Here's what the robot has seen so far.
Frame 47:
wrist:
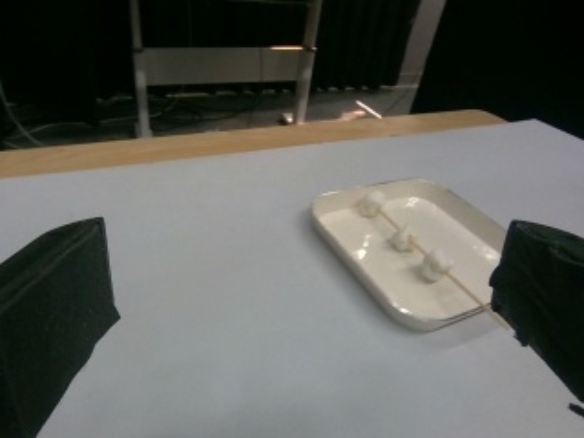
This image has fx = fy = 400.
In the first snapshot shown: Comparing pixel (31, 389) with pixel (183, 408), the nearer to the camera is pixel (31, 389).
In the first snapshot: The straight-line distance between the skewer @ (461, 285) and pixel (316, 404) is 15.0 centimeters.
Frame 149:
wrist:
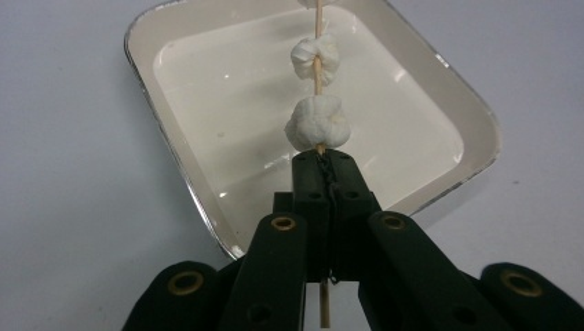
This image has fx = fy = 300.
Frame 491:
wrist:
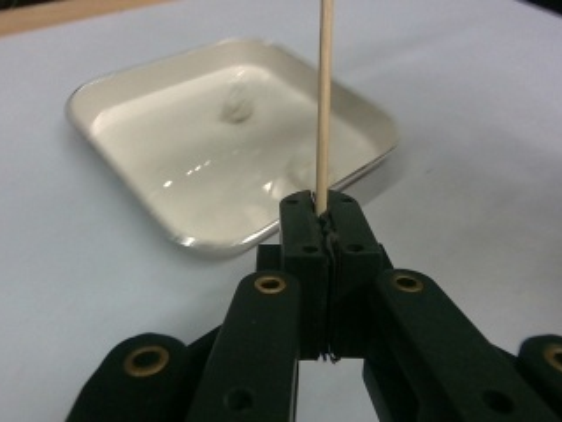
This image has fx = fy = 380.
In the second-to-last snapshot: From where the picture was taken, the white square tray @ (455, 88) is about 16.1 centimeters away.
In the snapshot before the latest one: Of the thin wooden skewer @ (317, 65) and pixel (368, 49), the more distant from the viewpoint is pixel (368, 49).
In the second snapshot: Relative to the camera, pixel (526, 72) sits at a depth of 20.3 centimeters.
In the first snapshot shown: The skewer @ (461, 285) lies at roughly 30.1 centimeters from the camera.
